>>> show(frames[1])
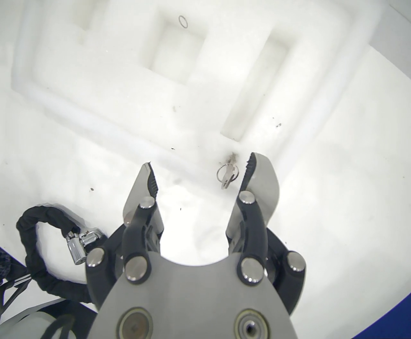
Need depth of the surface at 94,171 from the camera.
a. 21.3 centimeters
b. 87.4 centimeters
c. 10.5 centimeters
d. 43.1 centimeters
a
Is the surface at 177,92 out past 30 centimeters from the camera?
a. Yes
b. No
b
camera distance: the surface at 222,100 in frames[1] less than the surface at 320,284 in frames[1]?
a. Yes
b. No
a
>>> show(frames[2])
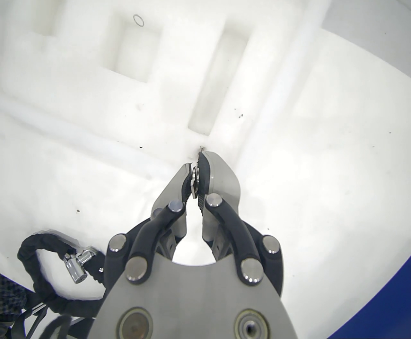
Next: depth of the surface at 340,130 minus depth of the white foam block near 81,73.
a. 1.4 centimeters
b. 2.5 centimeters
b
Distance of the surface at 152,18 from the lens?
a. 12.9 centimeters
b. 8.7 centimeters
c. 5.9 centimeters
a
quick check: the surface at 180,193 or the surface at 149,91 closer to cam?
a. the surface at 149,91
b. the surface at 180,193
b
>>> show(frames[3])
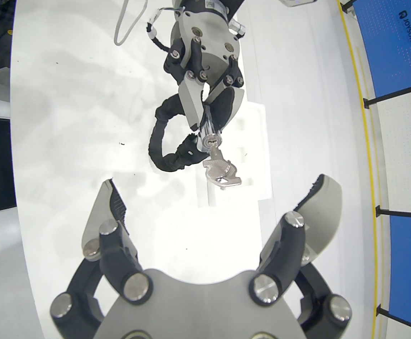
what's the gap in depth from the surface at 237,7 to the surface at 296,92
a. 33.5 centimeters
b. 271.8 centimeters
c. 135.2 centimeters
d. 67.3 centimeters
c
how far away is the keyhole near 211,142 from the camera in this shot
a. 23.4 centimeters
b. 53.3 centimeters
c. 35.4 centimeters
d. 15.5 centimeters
d
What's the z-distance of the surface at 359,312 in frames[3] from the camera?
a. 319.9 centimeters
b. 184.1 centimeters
b
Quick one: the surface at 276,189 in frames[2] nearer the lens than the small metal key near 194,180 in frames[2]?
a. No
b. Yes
a
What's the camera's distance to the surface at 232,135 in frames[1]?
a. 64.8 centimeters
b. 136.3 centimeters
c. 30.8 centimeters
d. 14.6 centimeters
d
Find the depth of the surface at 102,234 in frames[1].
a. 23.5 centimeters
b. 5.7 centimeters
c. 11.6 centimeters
a
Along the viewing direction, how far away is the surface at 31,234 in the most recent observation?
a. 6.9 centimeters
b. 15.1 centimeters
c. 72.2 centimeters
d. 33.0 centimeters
d
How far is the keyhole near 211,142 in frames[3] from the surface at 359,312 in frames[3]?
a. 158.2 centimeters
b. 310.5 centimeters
b
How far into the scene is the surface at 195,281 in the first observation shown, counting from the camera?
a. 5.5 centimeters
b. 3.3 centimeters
a
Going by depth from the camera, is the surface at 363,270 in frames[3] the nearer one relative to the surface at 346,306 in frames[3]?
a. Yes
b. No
b
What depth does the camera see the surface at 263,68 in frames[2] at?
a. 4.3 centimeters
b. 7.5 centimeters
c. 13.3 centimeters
c
